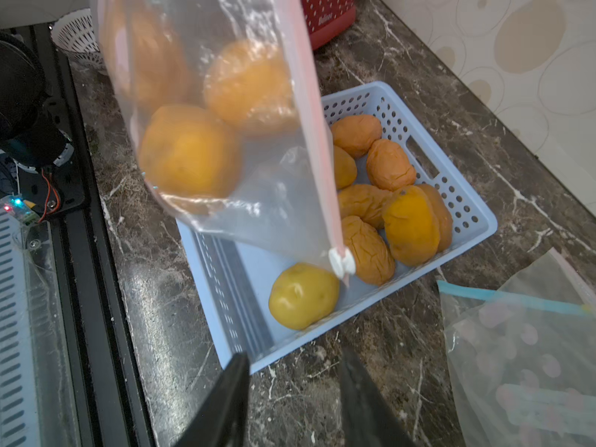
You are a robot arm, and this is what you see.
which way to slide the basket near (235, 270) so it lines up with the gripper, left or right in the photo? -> Right.
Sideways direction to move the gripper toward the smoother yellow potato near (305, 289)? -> Right.
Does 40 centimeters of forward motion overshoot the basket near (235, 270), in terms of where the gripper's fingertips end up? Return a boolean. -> True
